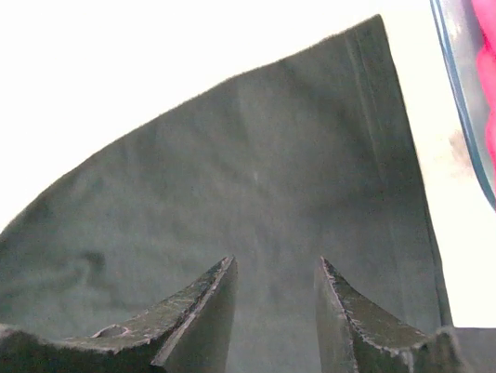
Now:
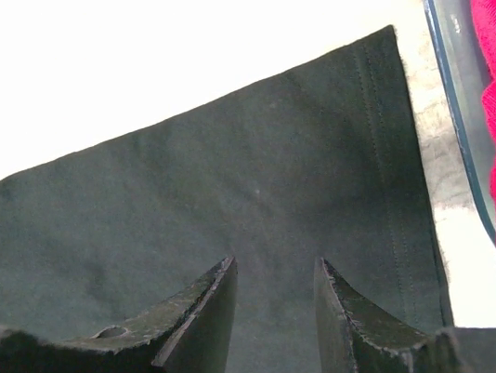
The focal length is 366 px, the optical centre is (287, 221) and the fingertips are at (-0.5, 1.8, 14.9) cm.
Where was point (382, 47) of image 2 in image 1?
[372, 34]
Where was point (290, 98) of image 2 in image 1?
[285, 84]
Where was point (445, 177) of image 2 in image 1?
[439, 158]
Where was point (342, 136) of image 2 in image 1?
[337, 122]
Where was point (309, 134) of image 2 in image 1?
[305, 120]
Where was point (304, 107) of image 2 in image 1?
[299, 93]
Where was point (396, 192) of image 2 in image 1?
[391, 177]
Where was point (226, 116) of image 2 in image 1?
[222, 105]
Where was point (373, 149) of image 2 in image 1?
[368, 134]
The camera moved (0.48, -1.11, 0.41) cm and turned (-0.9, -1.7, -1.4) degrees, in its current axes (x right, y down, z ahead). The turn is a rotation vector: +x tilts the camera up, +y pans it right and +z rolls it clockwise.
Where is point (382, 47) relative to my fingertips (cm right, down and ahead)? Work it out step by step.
Same point in image 1: (372, 34)
Lens distortion: small
With the camera's turn undone = (372, 34) rotated by (0.9, 1.7, 1.4) degrees = (389, 28)
Disparity in y = 28 - 47 = -19 px
Pixels from centre = 28 - 221 = -193 px
Depth = (focal length * move down - pixels from centre * move ahead) / disparity = (366 * (-1.11) - (-193) * 0.41) / (-19) = (-406.26 - (-79.13)) / (-19) = -327.13 / (-19) = 17.2 cm
Right of the camera = (x - centre x) * depth / focal length = (382 - 287) * 17.2 / 366 = 4.5 cm
Down from the camera = (y - centre y) * depth / focal length = (47 - 221) * 17.2 / 366 = -8.2 cm
From the fingertips = (right, down, depth) - fingertips = (4.5, -8.2, 17.2) - (-0.5, 1.8, 14.9) = (5.0, -10.0, 2.3) cm
Between the fingers? no
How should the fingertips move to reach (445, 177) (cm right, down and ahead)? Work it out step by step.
Same point in image 1: (439, 158)
Lens distortion: small
With the camera's turn undone = (439, 158) rotated by (0.9, 1.7, 1.4) degrees = (454, 155)
Disparity in y = 155 - 177 = -22 px
Pixels from centre = 155 - 221 = -66 px
Depth = (focal length * move down - pixels from centre * move ahead) / disparity = (366 * (-1.11) - (-66) * 0.41) / (-22) = (-406.26 - (-27.06)) / (-22) = -379.2 / (-22) = 17.2 cm
Right of the camera = (x - centre x) * depth / focal length = (445 - 287) * 17.2 / 366 = 7.4 cm
Down from the camera = (y - centre y) * depth / focal length = (177 - 221) * 17.2 / 366 = -2.1 cm
From the fingertips = (right, down, depth) - fingertips = (7.4, -2.1, 17.2) - (-0.5, 1.8, 14.9) = (7.9, -3.9, 2.3) cm
Between the fingers? no
